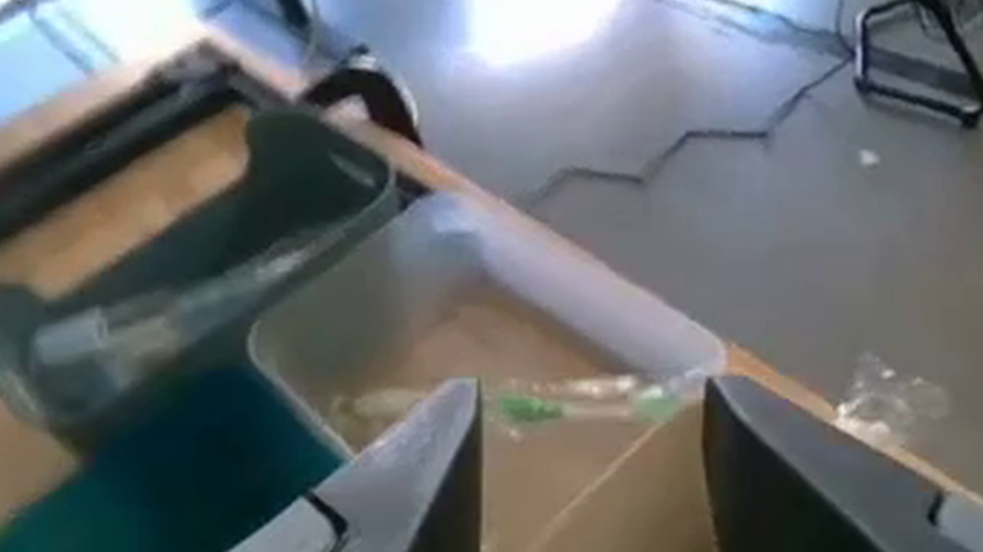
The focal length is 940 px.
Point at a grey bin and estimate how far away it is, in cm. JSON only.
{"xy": [316, 186], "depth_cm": 54.2}
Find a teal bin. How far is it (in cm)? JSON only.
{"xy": [215, 463], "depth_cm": 42.9}
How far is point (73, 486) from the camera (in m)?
0.39
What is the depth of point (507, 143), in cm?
212.8
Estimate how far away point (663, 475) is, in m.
0.32
